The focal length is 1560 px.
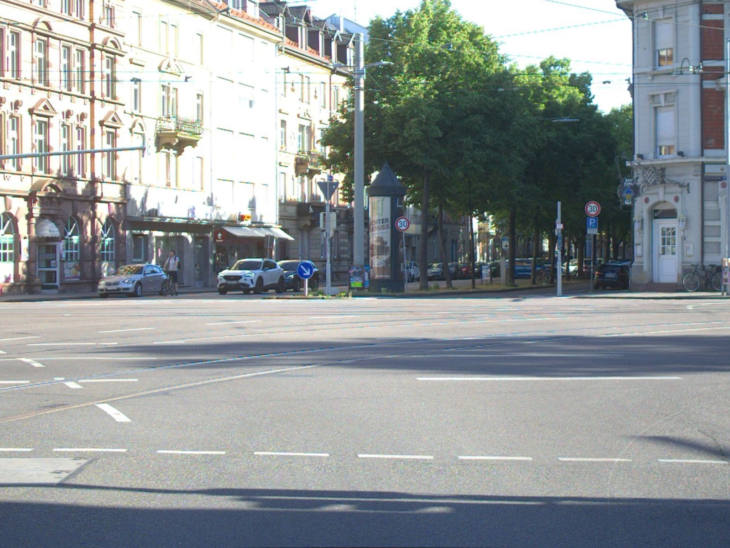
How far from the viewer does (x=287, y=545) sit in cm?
790

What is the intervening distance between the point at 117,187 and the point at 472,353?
55.4 m

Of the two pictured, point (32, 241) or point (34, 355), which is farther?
point (32, 241)

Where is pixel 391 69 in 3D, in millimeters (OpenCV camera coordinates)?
(1175, -9028, 69384)

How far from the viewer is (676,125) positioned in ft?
193

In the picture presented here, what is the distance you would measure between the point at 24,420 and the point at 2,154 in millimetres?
47021

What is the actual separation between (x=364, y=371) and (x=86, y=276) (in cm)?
5590

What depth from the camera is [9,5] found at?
64.9 m

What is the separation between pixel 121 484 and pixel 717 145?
5050 cm

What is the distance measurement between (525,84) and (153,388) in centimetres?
5623

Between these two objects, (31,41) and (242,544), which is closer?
(242,544)

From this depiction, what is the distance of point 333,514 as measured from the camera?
8.64 metres

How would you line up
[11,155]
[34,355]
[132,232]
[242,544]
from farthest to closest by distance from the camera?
[132,232] > [11,155] > [34,355] > [242,544]

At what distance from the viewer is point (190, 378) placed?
16746 millimetres

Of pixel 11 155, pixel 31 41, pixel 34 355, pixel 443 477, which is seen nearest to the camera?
pixel 443 477

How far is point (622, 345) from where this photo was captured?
2242 cm

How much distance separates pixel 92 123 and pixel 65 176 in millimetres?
4295

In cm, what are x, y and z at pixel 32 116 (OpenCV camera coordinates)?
(-1430, -670, 6703)

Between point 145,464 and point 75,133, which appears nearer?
point 145,464

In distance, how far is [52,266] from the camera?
6959 cm

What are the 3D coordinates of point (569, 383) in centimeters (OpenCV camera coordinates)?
(219, 116, 1674)

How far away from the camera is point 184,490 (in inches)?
366

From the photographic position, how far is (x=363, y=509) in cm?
879
